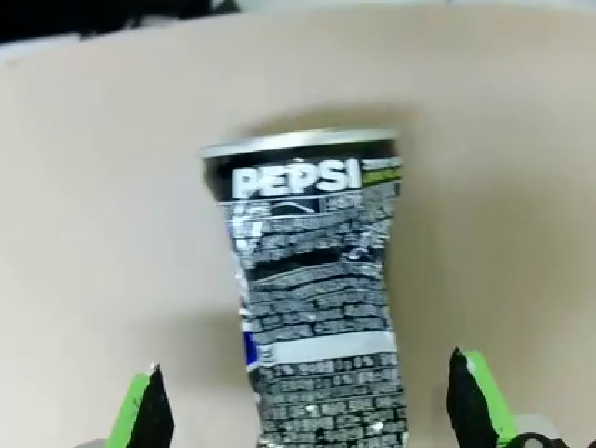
> Would you say the dark can seen at (316, 329) lies more than 6.6 centimetres from where the camera is? Write 1 for yes and 0 for no.
1
> Would you say the point at (52, 369) lies more than 8.7 centimetres from where the camera is? Write 1 for yes and 0 for no.
1
> Would you say the point at (77, 392) lies more than 47 centimetres from where the camera is? Write 1 for yes and 0 for no.
0
> Would you say the point at (350, 125) lies more than 10 centimetres from where the camera is? Write 1 for yes and 0 for no.
1
> Would you say the point at (373, 149) lies more than 20 centimetres from where the camera is? Write 1 for yes and 0 for no.
0
> Would you say the point at (452, 229) lies more than 12 centimetres from where the camera is? Write 1 for yes and 0 for no.
1
